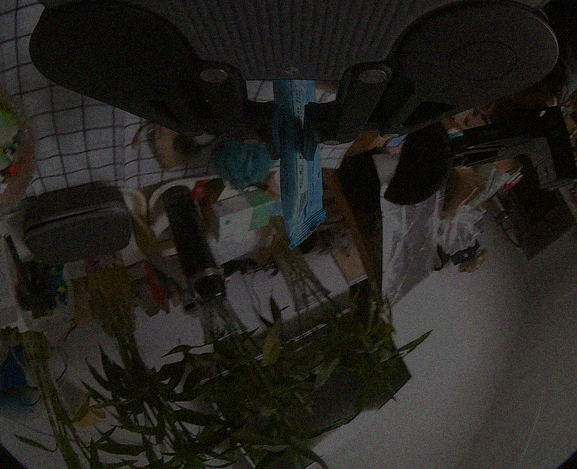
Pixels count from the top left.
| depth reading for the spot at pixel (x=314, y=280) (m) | 0.730 |
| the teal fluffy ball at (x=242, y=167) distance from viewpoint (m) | 0.409 |
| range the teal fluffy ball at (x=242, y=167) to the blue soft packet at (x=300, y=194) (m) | 0.290 |
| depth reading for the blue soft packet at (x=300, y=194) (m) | 0.138 |
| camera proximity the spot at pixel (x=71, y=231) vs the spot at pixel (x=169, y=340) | spot at pixel (x=71, y=231) |
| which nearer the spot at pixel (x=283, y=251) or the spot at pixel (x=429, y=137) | spot at pixel (x=429, y=137) |
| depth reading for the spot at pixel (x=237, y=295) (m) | 1.196 |
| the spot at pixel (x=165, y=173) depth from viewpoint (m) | 0.471 |
